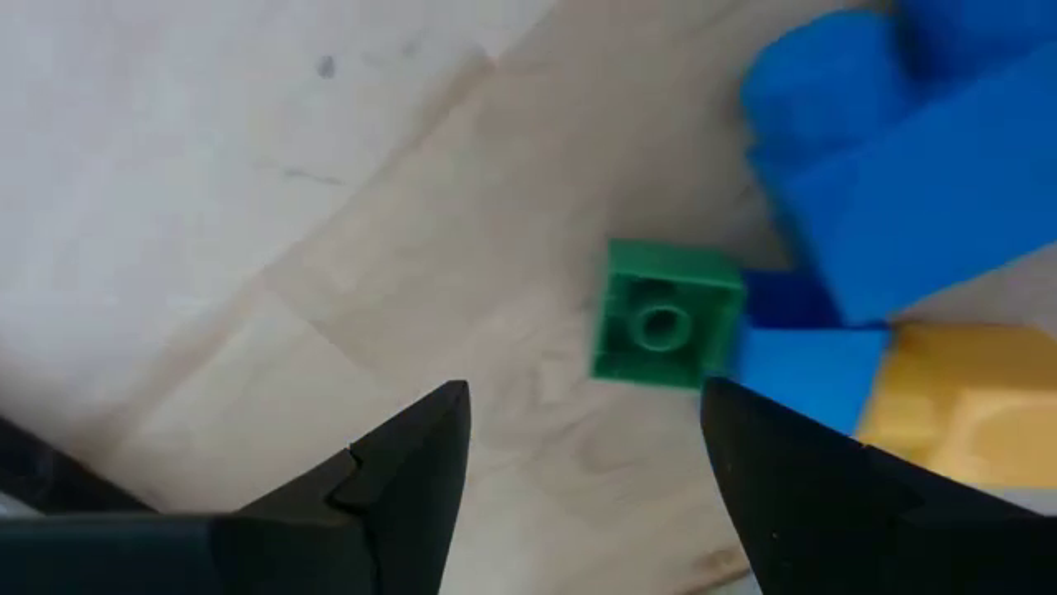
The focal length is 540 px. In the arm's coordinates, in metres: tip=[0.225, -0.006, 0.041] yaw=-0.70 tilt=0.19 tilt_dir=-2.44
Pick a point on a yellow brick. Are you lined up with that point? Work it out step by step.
Yellow brick: at (975, 420)
Where the gripper would land: (575, 292)
Offset right in the image ≈ 0.090 m
Offset up in the image ≈ -0.013 m
Image right, in the arm's axes = (cos(yaw), sin(yaw)) = (cos(-0.70), sin(-0.70)) = (0.765, -0.644)
Image up, in the arm's axes = (-sin(yaw), cos(yaw)) = (0.644, 0.765)
Move = offset right · image right + offset up · image up = 0.090 · (0.765, -0.644) + (-0.013) · (0.644, 0.765) = (0.060, -0.068) m
New position = tip + move = (0.225, -0.006) + (0.060, -0.068) = (0.285, -0.074) m
Length of the move = √(0.060² + (-0.068)²) = 0.091 m
Lined up (within 0.02 m)? 0.091 ≥ 0.02, so no
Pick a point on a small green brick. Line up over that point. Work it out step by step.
Small green brick: at (664, 314)
Where the gripper would land: (575, 292)
Offset right in the image ≈ 0.021 m
Offset up in the image ≈ 0.003 m
Image right, in the arm's axes = (cos(yaw), sin(yaw)) = (cos(-0.70), sin(-0.70)) = (0.765, -0.644)
Image up, in the arm's axes = (-sin(yaw), cos(yaw)) = (0.644, 0.765)
Move = offset right · image right + offset up · image up = 0.021 · (0.765, -0.644) + 0.003 · (0.644, 0.765) = (0.018, -0.011) m
New position = tip + move = (0.225, -0.006) + (0.018, -0.011) = (0.243, -0.017) m
Length of the move = √(0.018² + (-0.011)²) = 0.021 m
Lined up before moving (within 0.02 m)? 0.021 ≥ 0.02, so no
